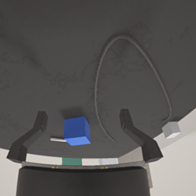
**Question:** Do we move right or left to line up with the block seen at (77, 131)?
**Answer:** Left, as far as I can tell.

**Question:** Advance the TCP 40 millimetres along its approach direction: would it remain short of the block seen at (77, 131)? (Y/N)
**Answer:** N

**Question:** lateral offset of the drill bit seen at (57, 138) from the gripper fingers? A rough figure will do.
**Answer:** From here, 7 centimetres left.

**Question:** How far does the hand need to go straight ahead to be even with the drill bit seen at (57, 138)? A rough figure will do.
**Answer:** About 4 centimetres along the axis.

